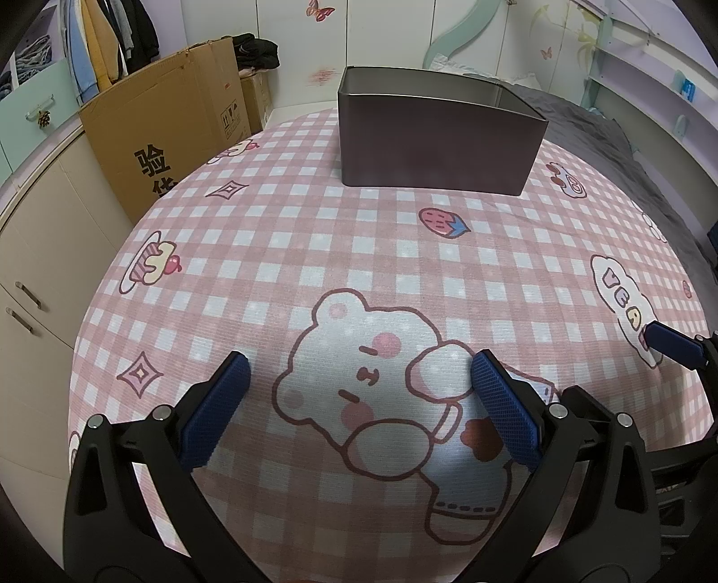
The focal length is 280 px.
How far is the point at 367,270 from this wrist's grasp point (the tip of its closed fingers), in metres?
0.040

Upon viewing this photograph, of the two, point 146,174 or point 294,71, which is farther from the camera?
point 294,71

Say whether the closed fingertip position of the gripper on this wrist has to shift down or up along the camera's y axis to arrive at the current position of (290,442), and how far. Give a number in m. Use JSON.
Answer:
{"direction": "down", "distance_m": 0.030}

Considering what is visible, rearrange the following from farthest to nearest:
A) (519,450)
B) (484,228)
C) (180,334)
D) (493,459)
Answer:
(484,228) > (180,334) > (493,459) > (519,450)

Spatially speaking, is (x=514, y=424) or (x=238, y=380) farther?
(x=238, y=380)

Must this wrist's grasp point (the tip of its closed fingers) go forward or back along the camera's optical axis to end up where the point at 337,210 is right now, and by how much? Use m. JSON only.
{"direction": "forward", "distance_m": 0.038}

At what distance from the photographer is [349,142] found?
159 mm

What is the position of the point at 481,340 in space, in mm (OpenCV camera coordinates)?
(56, 30, 118)

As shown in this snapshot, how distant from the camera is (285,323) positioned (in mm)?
124

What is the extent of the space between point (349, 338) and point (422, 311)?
0.118ft

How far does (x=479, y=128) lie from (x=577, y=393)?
0.158 meters

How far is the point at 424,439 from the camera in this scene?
0.092 m

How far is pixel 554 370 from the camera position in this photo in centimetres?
10.6

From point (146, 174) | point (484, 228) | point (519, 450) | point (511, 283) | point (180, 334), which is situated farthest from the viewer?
point (146, 174)

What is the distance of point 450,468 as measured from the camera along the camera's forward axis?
8.4 cm

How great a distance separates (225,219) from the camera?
16.6cm

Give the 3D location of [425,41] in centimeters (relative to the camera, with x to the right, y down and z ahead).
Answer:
(30.2, -110.7, 93.0)

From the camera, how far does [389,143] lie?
0.521ft

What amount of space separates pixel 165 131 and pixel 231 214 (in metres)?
0.642

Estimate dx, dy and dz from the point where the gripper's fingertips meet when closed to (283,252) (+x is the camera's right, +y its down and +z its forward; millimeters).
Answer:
(-42, -48, 18)

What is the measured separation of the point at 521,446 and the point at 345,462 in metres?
0.062

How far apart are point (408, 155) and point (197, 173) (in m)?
0.182

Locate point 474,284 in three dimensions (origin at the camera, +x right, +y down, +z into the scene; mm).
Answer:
(59, 4, 137)

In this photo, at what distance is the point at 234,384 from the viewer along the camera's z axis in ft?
0.300

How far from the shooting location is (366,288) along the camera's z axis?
13.5 cm

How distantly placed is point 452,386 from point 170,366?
0.131 meters

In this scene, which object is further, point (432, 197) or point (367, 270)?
point (432, 197)
